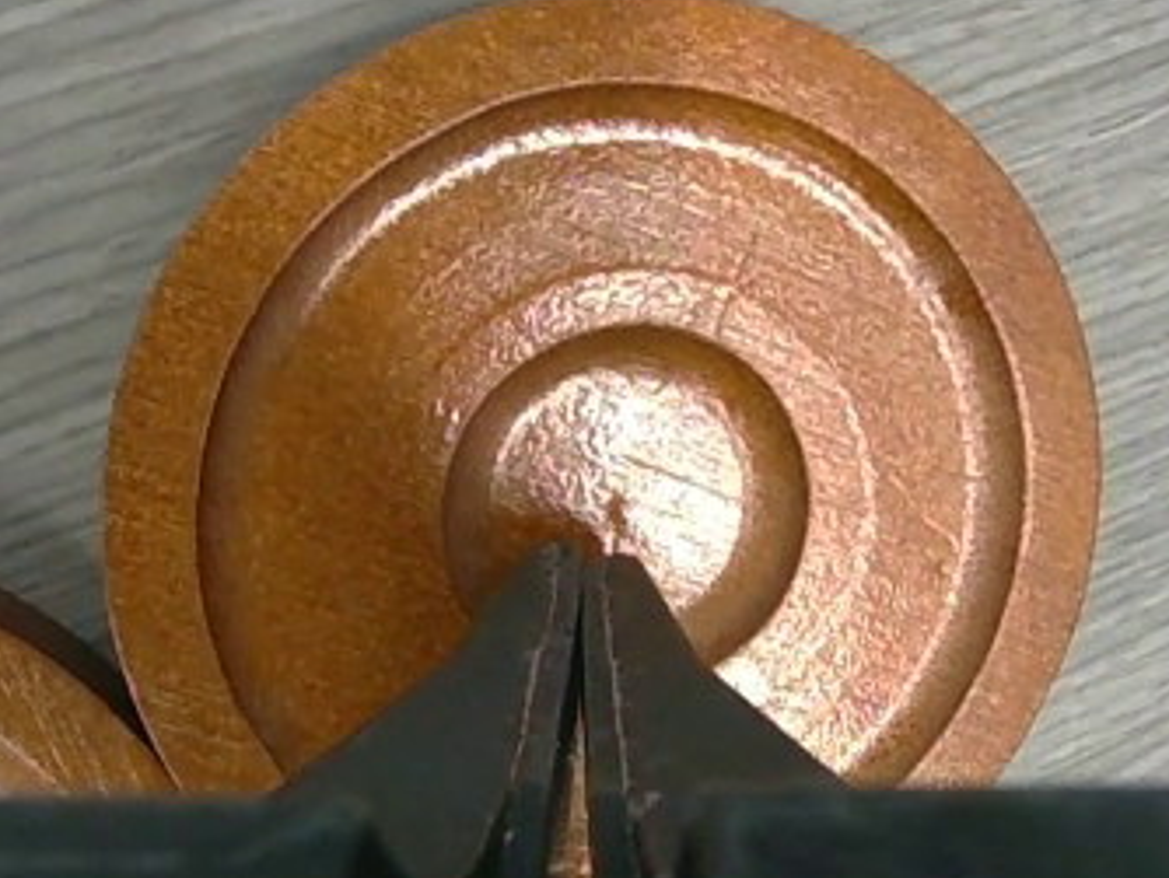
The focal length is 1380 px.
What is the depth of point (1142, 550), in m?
0.175
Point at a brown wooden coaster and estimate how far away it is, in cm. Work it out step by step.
Position in the image: (638, 274)
Edge pixels: (119, 393), (1088, 383)
Size in pixels = sqrt((1088 - 119)^2 + (393 - 383)^2) = 969 px
Actual size: about 10.5 cm
Distance = focal length * actual size / size in pixels = 1380 * 10.5 / 969 = 15.0 cm
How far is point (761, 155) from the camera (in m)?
0.144
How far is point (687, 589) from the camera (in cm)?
14.9
